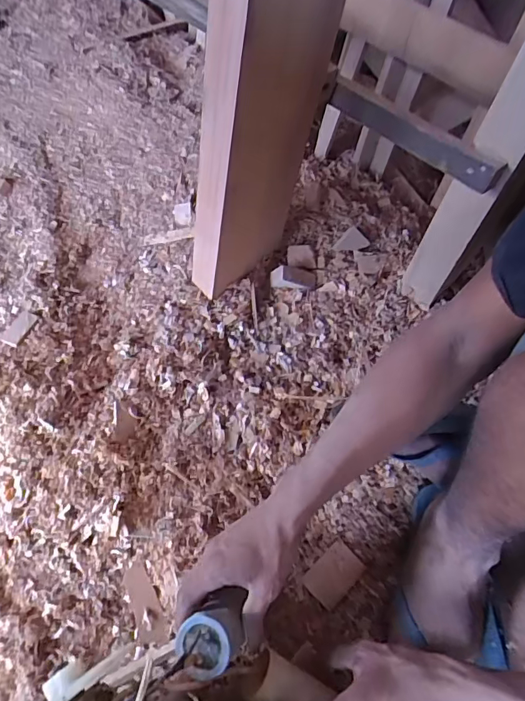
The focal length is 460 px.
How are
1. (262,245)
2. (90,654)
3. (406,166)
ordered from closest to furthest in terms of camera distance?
1. (90,654)
2. (262,245)
3. (406,166)

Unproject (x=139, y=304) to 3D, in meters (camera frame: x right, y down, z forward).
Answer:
(-0.175, -0.065, 0.657)

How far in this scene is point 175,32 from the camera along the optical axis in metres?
0.87

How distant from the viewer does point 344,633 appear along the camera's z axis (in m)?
0.50

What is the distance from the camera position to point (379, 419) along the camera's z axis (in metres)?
0.41

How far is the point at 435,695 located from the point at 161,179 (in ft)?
2.35

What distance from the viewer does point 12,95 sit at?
2.716ft

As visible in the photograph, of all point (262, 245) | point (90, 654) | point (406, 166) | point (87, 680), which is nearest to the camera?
point (87, 680)

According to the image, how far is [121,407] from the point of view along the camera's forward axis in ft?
1.90

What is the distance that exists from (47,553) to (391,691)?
1.264ft

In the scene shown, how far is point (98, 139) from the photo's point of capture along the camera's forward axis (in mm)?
783

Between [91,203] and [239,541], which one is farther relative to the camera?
[91,203]

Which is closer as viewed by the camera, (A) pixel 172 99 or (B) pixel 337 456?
(B) pixel 337 456

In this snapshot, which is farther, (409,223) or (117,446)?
(409,223)

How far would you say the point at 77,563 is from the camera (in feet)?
1.72

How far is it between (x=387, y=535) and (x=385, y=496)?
0.141ft

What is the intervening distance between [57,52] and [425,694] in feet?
3.47

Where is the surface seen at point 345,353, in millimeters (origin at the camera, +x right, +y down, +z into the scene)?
(112, 4, 626)

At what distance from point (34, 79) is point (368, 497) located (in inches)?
34.88

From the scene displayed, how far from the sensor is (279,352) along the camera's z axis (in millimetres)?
626

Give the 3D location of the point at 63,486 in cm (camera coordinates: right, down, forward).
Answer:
(-22.8, 15.6, 52.9)

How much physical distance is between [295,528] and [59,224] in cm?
58.7

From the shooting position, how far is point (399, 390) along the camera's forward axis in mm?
405
